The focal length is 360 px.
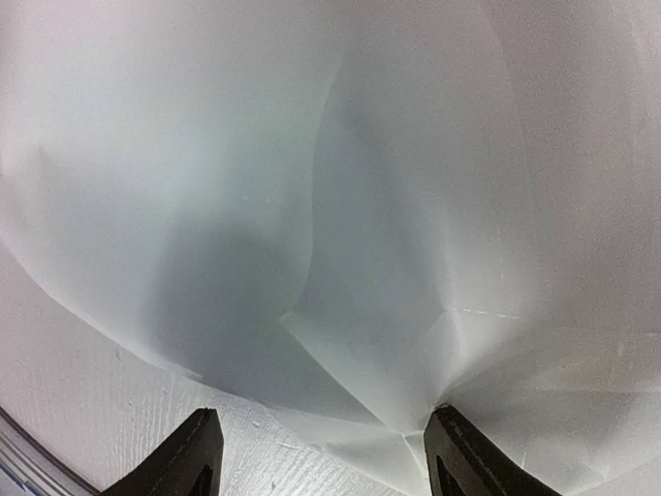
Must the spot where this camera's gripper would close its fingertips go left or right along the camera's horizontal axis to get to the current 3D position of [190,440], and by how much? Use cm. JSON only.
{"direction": "left", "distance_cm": 3.5}

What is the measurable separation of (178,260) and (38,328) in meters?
0.095

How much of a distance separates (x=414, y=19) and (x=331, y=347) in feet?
0.278

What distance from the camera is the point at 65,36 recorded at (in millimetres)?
83

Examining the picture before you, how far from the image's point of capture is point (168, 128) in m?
0.085

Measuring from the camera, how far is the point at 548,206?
7.3cm

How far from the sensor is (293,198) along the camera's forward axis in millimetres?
84

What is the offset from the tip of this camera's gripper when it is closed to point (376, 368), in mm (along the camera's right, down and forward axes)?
(12, -19, -1)

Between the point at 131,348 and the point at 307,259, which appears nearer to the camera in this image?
the point at 307,259

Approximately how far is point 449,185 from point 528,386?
0.063 metres

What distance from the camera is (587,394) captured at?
83 millimetres

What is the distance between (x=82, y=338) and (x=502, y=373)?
0.147 metres

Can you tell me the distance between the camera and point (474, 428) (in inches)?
3.00

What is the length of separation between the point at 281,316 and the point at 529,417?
0.270 feet

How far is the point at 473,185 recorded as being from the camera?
7.5 centimetres

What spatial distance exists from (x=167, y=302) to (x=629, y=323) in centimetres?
13.8

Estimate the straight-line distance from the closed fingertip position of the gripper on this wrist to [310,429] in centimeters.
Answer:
1.3

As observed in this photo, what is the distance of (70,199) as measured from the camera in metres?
0.098

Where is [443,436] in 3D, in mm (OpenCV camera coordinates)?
(33, 51, 84)

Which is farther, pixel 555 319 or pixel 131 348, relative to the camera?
pixel 131 348

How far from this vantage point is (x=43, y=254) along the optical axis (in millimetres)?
107

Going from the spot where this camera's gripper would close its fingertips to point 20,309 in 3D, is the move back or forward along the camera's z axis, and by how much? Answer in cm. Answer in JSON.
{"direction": "forward", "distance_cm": 2.7}

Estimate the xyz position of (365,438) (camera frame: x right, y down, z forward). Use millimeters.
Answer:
(13, 60, 101)

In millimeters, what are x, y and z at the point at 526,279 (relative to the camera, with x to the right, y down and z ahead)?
(50, 8, 78)

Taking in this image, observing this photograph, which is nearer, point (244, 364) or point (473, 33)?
point (473, 33)
